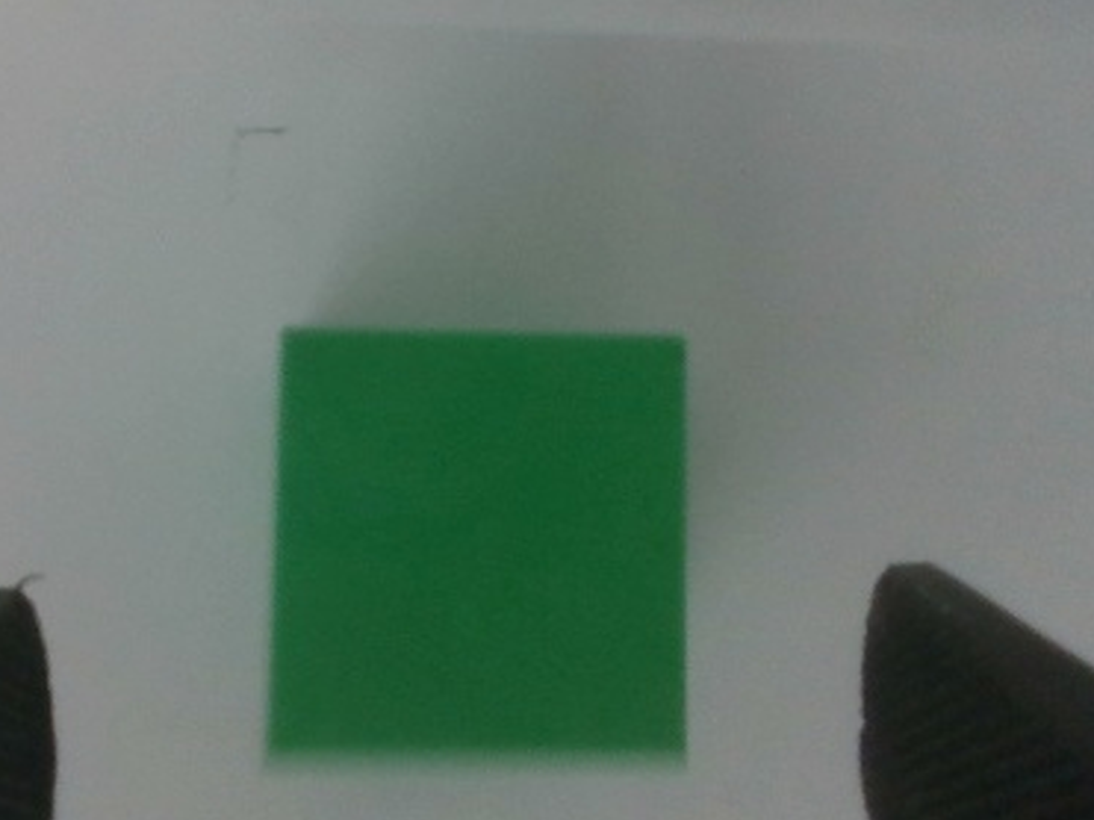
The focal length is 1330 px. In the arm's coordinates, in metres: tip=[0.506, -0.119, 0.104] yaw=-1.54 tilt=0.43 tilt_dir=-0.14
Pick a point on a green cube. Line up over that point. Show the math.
Green cube: pixel (479, 570)
Spot straight below the gripper: (437, 608)
Gap right in the image ≈ 0.005 m
Gap up in the image ≈ 0.004 m
Image right, in the arm's axes = (cos(yaw), sin(yaw)) = (cos(-1.54), sin(-1.54)) = (0.031, -1.000)
Image up, in the arm's axes = (-sin(yaw), cos(yaw)) = (1.000, 0.031)
Move = gap right · image right + gap up · image up = 0.005 · (0.031, -1.000) + 0.004 · (1.000, 0.031) = (0.004, -0.005) m
Target = tip + move = (0.506, -0.119) + (0.004, -0.005) = (0.510, -0.124) m
Distance to move = √(0.004² + (-0.005)²) = 0.006 m
Lined up already (within 0.02 m)? 0.006 < 0.02, so yes
